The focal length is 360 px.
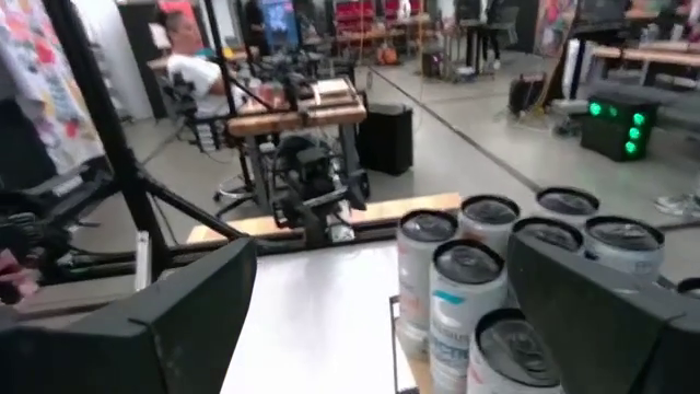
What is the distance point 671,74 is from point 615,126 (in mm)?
491

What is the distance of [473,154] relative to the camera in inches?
133.55

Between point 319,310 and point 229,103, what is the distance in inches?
75.65

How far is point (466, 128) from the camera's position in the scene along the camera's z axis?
4.071m

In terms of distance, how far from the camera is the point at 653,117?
269.5cm

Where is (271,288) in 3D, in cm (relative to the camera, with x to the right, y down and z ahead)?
(-16.0, 19.0, 74.1)

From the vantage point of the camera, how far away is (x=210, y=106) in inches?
91.95

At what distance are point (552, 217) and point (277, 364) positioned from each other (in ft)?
1.527

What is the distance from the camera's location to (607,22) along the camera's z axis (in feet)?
9.470

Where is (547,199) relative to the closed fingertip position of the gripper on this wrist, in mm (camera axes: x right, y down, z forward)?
(184, -16, 234)

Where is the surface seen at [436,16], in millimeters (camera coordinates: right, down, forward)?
(1343, -2723, 5319)

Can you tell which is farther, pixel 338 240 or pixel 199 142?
pixel 199 142

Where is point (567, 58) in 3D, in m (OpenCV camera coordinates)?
(2.091, -1.324, 3.348)

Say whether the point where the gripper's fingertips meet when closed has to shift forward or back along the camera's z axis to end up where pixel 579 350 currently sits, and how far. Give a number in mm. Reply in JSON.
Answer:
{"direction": "back", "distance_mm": 32}

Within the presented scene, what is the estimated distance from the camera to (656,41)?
2.532 metres

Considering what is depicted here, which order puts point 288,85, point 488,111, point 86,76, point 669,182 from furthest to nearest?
point 488,111, point 669,182, point 288,85, point 86,76

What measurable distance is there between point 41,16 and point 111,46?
1.853 metres

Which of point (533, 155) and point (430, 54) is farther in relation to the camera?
point (430, 54)

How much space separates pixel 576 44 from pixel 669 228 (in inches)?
76.24

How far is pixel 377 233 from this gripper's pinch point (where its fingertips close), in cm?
76.4

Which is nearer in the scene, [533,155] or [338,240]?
[338,240]

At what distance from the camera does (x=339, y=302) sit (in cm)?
68.2

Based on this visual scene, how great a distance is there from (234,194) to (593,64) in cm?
338.1

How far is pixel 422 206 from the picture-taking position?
973mm

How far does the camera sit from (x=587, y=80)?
3.263m

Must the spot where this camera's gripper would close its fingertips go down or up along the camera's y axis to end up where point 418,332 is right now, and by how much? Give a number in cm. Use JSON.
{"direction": "down", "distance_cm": 11.8}

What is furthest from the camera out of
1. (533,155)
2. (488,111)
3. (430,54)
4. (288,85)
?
(430,54)
